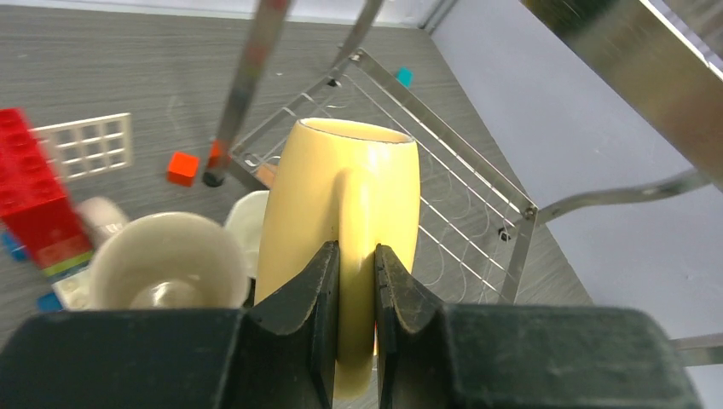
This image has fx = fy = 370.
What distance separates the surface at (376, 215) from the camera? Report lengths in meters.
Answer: 0.139 meters
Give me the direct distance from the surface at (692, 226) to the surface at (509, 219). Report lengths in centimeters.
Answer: 25.7 centimeters
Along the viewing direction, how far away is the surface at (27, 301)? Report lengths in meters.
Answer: 0.302 meters
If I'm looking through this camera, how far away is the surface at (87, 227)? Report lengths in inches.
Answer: 9.8 inches
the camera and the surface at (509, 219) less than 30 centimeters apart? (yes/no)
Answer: no
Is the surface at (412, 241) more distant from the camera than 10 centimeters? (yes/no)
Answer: yes
